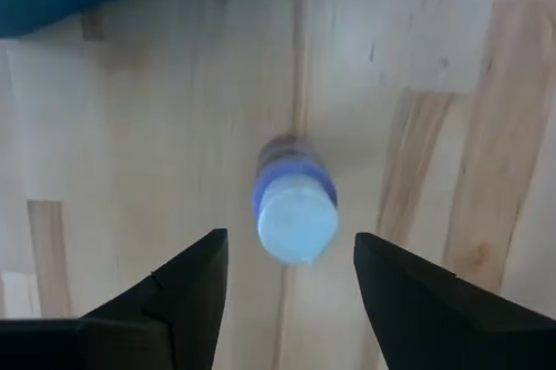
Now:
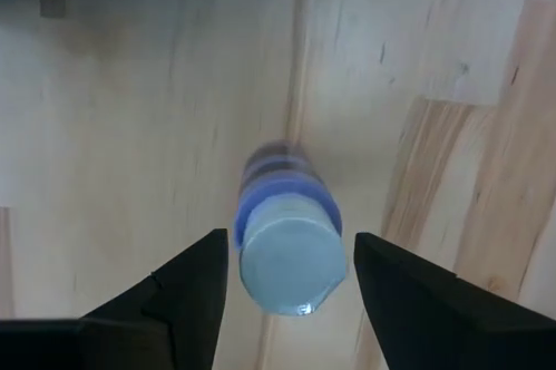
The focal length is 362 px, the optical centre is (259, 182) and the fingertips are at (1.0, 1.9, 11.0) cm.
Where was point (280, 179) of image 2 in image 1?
[288, 164]
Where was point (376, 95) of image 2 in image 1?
[368, 89]
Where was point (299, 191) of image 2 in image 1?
[303, 172]
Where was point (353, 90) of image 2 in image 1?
[349, 86]
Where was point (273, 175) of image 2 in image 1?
[282, 161]
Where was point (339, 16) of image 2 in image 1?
[333, 22]
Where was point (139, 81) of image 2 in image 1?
[166, 90]
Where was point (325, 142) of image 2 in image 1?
[327, 131]
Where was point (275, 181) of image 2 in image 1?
[284, 165]
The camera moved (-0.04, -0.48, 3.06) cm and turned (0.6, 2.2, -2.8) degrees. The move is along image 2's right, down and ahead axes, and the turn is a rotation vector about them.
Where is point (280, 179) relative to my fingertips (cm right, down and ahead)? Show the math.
Match in image 1: (288, 164)
Lens distortion: small, but there's too little parallax to triangulate reliably
Estimated depth ~ 10.9 cm
Right of the camera = (x - centre x) * depth / focal length = (280 - 259) * 10.9 / 362 = 0.6 cm
Down from the camera = (y - centre y) * depth / focal length = (179 - 182) * 10.9 / 362 = -0.1 cm
Offset = (right, down, depth) - fingertips = (0.6, -0.1, 10.9) - (1.0, 1.9, 11.0) = (-0.4, -2.0, -0.1) cm
Between the fingers? no
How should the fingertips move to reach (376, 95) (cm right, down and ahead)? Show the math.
Match in image 1: (368, 89)
Lens distortion: small
With the camera's turn undone = (368, 89) rotated by (-0.6, -2.2, 2.8) degrees = (357, 99)
Shift in x = 357 - 376 = -19 px
Pixels from centre = 357 - 259 = 98 px
Depth = (focal length * move right - pixels from centre * move ahead) / shift = (362 * (-0.04) - 98 * 3.06) / (-19) = (-14.48 - 299.88) / (-19) = -314.36 / (-19) = 16.5 cm
Right of the camera = (x - centre x) * depth / focal length = (376 - 259) * 16.5 / 362 = 5.3 cm
Down from the camera = (y - centre y) * depth / focal length = (95 - 182) * 16.5 / 362 = -4.0 cm
Offset = (right, down, depth) - fingertips = (5.3, -4.0, 16.5) - (1.0, 1.9, 11.0) = (4.3, -5.9, 5.5) cm
Between the fingers? no
